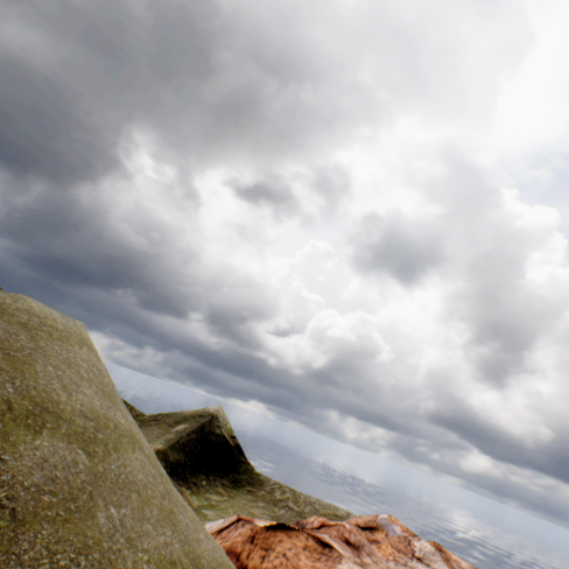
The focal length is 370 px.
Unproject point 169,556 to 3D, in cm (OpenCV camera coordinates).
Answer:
(-227, 548, 793)

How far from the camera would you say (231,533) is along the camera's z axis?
14.4 meters

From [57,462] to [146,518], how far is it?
7.52 feet

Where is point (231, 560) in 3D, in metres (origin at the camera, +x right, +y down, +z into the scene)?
(-1.69, 9.17, 12.94)

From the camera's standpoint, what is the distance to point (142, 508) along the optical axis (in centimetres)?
818

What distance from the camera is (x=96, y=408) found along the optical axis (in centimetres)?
933

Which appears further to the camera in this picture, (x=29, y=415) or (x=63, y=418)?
(x=63, y=418)

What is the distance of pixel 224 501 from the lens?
79.7 feet

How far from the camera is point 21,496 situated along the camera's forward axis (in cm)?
608

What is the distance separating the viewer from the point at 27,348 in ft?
28.9

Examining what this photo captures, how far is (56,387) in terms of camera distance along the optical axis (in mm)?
8536

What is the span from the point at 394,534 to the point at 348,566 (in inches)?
385

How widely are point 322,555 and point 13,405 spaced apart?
36.5ft

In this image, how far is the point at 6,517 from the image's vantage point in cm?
572

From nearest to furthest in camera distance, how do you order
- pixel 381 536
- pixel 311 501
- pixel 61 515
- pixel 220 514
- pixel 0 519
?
pixel 0 519 → pixel 61 515 → pixel 381 536 → pixel 220 514 → pixel 311 501

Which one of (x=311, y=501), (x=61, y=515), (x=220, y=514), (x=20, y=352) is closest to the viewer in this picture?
(x=61, y=515)

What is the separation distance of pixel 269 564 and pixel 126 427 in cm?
680

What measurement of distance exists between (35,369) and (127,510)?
352 centimetres

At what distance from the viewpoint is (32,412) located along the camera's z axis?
740 centimetres

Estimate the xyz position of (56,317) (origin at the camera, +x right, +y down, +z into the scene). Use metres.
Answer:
(-6.48, 0.93, 11.27)

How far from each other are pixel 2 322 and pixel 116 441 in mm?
3713

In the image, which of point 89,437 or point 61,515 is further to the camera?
point 89,437
